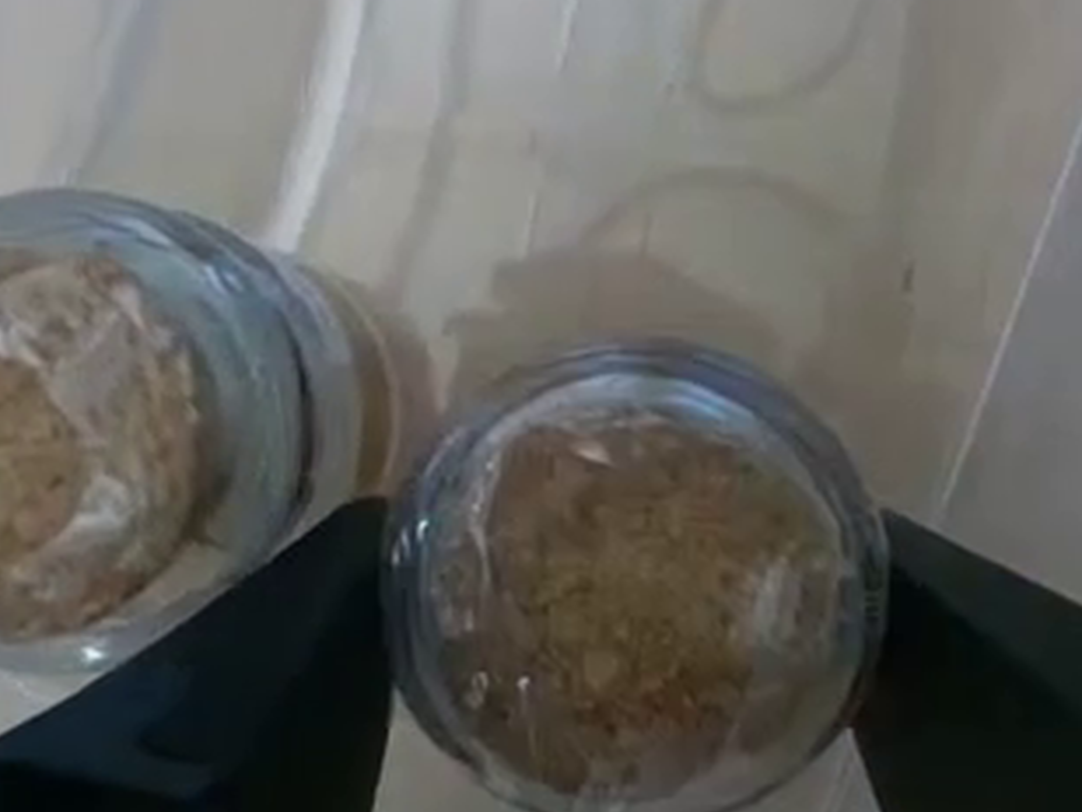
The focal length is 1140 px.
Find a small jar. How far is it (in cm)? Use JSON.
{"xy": [632, 537], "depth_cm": 8.1}
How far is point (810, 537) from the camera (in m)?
0.082
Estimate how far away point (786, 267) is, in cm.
13.9
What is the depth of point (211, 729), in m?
0.063
